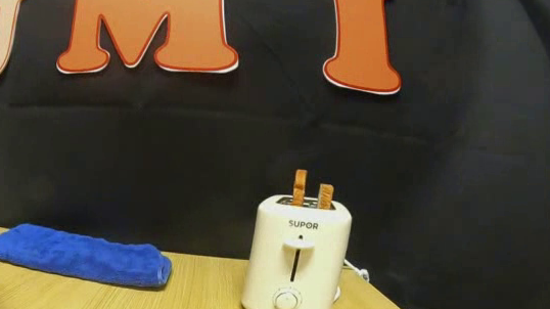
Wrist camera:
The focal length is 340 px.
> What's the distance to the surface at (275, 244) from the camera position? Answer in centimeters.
It's roughly 39.2 cm from the lens.
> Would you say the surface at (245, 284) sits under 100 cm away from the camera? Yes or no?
yes
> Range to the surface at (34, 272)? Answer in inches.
14.9 in or so.
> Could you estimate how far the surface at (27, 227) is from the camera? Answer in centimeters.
49.6 cm, roughly.
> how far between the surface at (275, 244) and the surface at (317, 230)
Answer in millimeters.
That's roughly 56 mm.
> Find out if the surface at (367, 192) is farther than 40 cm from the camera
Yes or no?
yes
